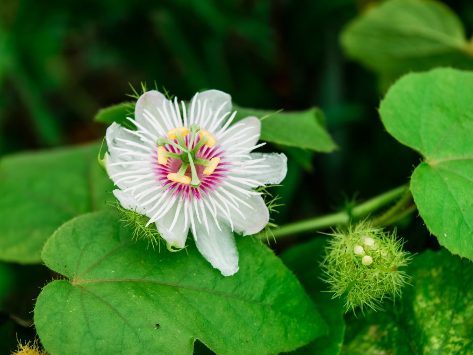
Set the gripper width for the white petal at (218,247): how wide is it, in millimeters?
9 millimeters
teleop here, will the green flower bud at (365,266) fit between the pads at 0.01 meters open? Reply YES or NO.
NO
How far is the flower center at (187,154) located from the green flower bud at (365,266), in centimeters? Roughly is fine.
5 centimeters
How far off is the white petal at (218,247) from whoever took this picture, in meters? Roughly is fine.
0.17 meters
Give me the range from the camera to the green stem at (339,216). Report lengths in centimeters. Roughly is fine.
20 centimeters
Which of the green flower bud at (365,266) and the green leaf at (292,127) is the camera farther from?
the green leaf
